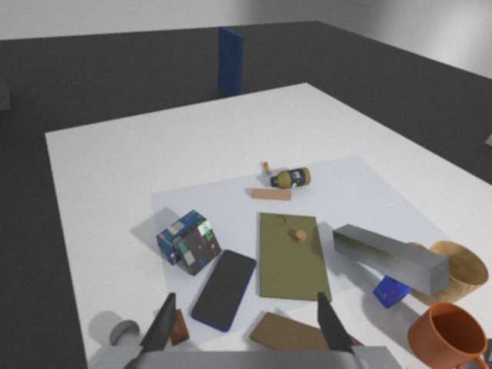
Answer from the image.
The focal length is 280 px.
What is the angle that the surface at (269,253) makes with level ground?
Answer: 0°.
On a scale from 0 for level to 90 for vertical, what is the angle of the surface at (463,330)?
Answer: 89°.
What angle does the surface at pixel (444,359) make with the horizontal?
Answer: 89°.
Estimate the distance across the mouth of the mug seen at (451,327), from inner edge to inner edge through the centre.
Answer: 7.5 cm.
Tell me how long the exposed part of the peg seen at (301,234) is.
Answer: 1.6 cm.
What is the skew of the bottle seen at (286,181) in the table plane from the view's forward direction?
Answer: 67°.
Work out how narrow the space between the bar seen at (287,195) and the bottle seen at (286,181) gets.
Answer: 0.9 cm.
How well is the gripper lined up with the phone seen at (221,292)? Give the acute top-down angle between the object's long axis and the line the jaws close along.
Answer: 69°.
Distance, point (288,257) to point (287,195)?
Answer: 18.1 cm.
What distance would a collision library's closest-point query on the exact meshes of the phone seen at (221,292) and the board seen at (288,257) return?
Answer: 0.8 cm.
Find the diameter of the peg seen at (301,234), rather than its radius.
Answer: 2.3 cm.
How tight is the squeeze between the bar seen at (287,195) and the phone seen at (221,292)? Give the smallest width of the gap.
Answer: 17.5 cm.
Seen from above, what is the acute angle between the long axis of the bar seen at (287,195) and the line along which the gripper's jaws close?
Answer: 1°.
